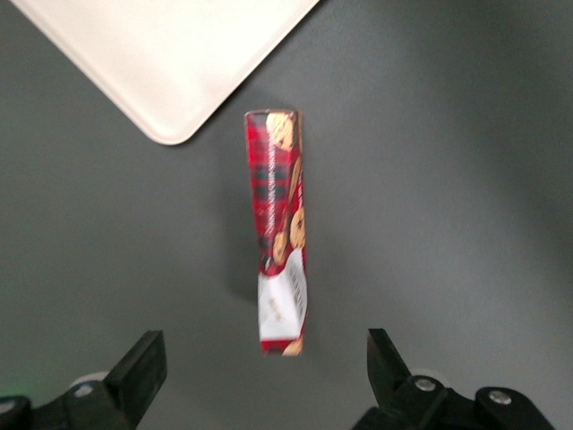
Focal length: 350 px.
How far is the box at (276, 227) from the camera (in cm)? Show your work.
True span ≈ 23.0 cm
Endpoints: (273, 110), (281, 353)
Apparent span = √((281 - 273)² + (353 - 110)²) = 243 px
Distance = focal length · true span / apparent span = 350 · 23.0 / 243 = 33.1 cm
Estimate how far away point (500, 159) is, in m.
0.38
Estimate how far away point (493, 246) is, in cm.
40.2
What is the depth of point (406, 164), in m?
0.38
